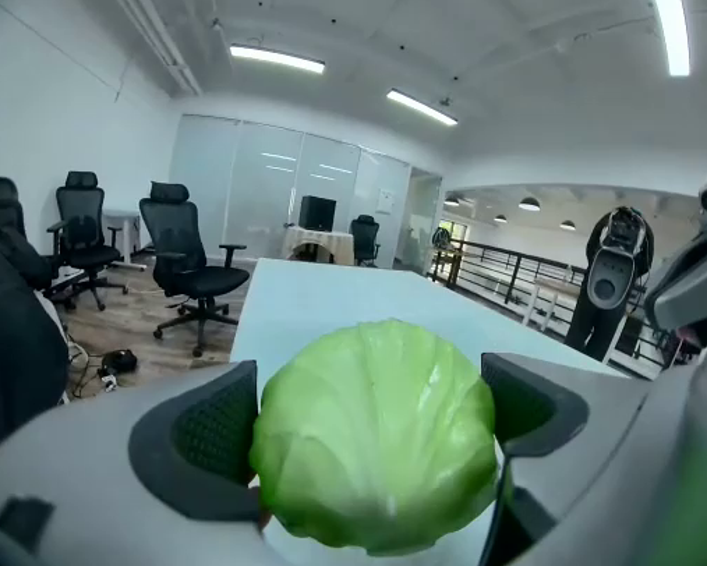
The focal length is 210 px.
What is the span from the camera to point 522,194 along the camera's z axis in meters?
3.567

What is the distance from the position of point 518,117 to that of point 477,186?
59.19 inches

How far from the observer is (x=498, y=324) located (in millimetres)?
577

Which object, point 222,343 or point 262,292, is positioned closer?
point 262,292

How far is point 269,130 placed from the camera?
2904 mm

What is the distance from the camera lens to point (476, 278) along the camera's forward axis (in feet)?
13.103

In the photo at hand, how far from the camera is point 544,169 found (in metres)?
2.195

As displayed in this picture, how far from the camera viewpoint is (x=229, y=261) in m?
1.602

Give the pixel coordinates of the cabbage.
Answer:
[374, 435]

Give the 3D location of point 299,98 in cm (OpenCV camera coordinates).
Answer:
(-100.1, -317.5, 282.4)

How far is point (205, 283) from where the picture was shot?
1230 mm

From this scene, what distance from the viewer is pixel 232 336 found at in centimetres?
145.2

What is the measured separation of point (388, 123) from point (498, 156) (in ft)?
7.344

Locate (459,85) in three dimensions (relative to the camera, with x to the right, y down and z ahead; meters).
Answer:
(1.754, -3.293, 2.395)

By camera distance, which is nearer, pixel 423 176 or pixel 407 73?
pixel 407 73

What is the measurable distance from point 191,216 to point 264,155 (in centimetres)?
225.2

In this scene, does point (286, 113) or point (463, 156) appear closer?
point (286, 113)

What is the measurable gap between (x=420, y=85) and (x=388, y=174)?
1.802 m
